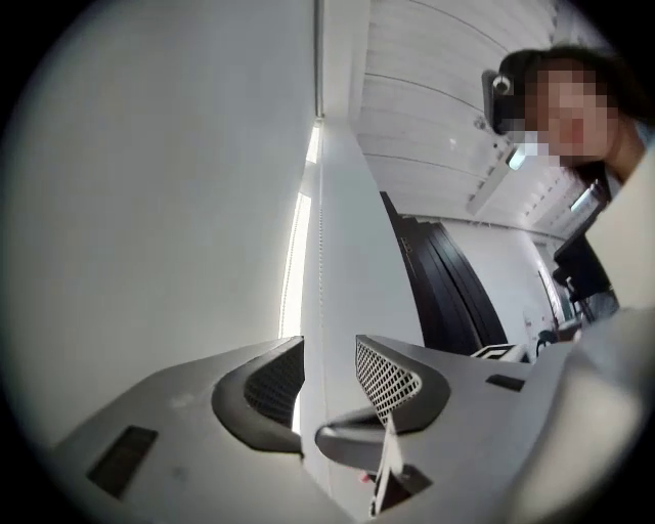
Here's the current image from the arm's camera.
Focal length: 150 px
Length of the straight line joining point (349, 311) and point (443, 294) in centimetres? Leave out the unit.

37.0

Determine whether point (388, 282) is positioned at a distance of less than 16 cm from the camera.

No

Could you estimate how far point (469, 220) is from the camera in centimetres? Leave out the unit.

161.6

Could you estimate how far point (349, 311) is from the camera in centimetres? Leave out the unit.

23.7

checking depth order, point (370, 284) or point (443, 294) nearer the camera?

point (370, 284)

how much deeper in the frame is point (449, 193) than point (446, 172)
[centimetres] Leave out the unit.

19.6

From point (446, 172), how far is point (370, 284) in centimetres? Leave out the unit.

178.0

